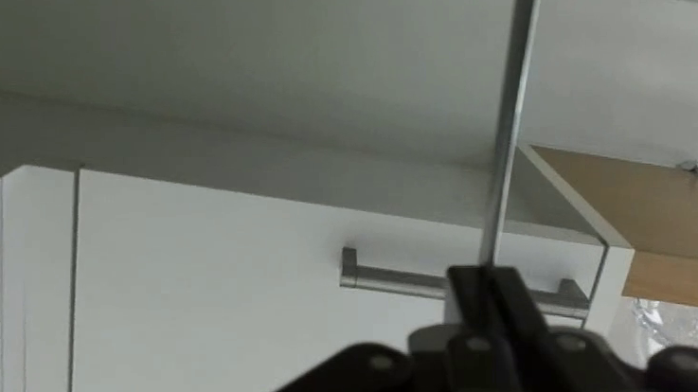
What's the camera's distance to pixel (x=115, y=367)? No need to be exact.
0.51 meters
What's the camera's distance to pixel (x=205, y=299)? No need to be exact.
0.49 meters
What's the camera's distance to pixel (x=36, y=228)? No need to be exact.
0.48 meters
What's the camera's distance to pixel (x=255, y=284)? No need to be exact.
0.49 meters
